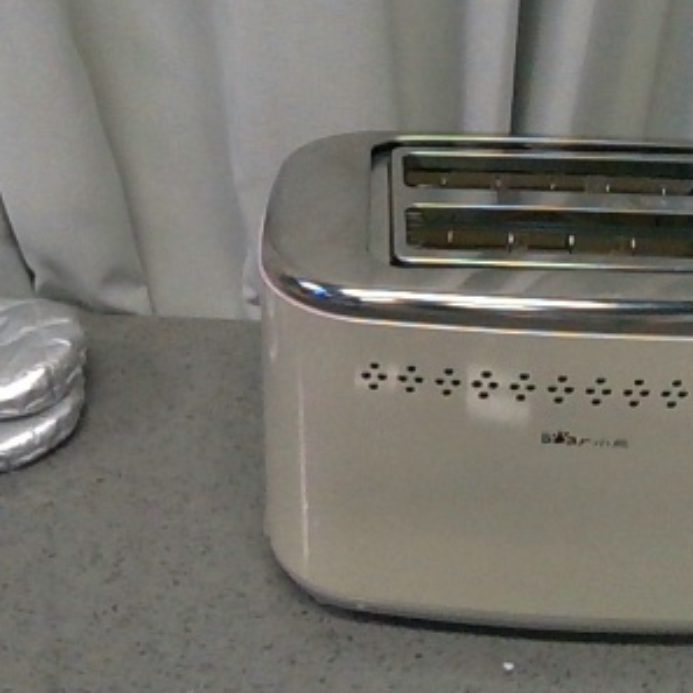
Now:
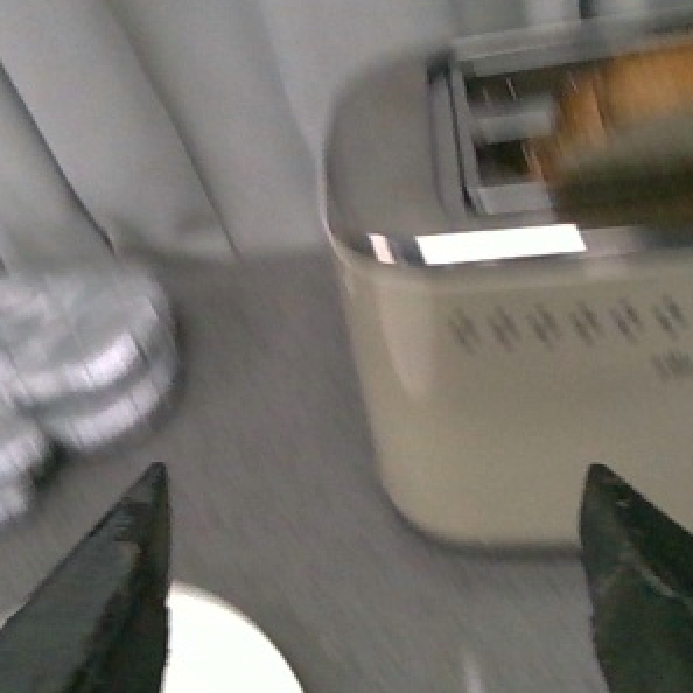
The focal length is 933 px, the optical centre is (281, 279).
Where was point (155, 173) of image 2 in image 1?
[91, 218]
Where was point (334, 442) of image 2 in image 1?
[224, 496]
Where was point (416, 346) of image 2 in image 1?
[325, 383]
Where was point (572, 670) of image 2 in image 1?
out of view
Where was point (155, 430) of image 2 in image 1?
[48, 461]
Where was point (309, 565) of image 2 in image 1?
[181, 609]
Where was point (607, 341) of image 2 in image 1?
[500, 404]
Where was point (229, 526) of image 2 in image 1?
[108, 562]
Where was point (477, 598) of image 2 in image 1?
[342, 659]
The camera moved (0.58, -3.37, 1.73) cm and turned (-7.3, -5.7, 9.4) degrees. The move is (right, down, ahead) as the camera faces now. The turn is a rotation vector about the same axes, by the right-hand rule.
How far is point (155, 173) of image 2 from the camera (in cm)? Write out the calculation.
Same point in image 1: (91, 218)
Lens distortion: small
Corrected for the turn = (91, 218) rotated by (7.3, 5.7, -9.4) degrees = (167, 124)
Disparity in y = 124 − 173 = -49 px
Pixels from centre = 124 − 279 = -155 px
Depth = (focal length × move down − pixels from centre × move ahead) / disparity = (933 × (-3.37) − (-155) × 1.73) / (-49) = (-3144.21 − (-268.15)) / (-49) = -2876.06 / (-49) = 58.7 cm
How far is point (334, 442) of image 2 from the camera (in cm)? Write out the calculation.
Same point in image 1: (224, 496)
Lens distortion: small
Corrected for the turn = (224, 496) rotated by (7.3, 5.7, -9.4) degrees = (343, 373)
Disparity in y = 373 − 442 = -69 px
Pixels from centre = 373 − 279 = 94 px
Depth = (focal length × move down − pixels from centre × move ahead) / disparity = (933 × (-3.37) − 94 × 1.73) / (-69) = (-3144.21 − 162.62) / (-69) = -3306.83 / (-69) = 47.9 cm
